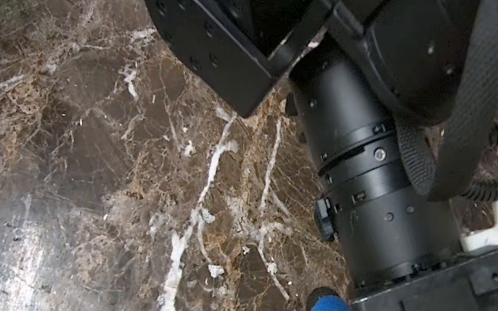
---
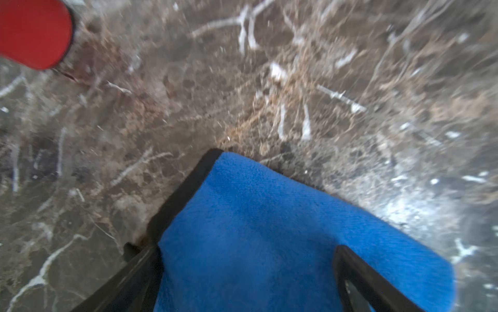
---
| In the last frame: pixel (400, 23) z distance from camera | 116 millimetres |
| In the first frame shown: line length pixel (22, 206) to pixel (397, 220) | 245 millimetres |
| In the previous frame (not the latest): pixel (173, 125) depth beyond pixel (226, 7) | 169 millimetres |
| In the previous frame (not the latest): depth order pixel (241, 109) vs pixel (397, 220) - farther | Pixel (241, 109) |
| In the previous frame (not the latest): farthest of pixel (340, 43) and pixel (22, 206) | Pixel (22, 206) |
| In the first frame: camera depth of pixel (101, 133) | 338 millimetres |
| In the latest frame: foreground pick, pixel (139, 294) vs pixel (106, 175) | Pixel (139, 294) |
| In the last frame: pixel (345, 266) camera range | 83 millimetres |
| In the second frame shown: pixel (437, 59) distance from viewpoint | 112 millimetres |
